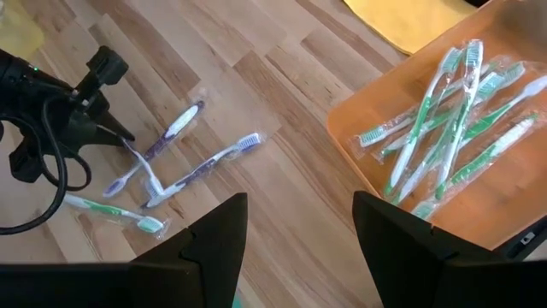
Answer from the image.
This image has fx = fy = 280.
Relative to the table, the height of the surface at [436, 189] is 0.016 m.
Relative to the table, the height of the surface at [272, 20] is 0.000 m.
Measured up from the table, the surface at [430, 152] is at 0.020 m.
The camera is 0.340 m above the table.
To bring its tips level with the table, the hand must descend 0.229 m.
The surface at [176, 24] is 0.000 m above the table.
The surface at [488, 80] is 0.028 m above the table.
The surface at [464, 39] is 0.027 m above the table.
